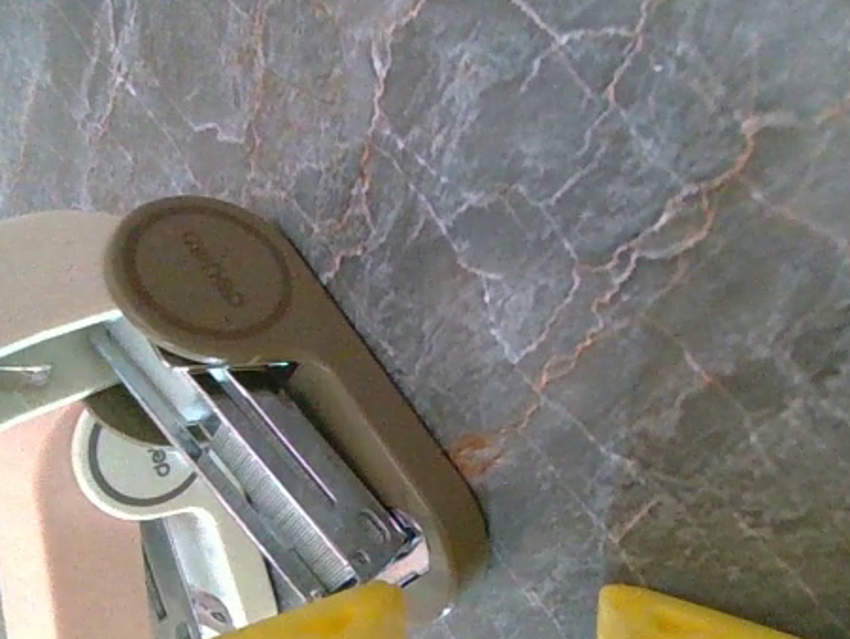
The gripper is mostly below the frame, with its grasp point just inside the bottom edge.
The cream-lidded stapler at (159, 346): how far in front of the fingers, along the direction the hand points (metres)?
0.017 m.
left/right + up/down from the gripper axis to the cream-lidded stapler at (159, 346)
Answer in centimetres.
Left by 4.5 cm; up by 3.0 cm.
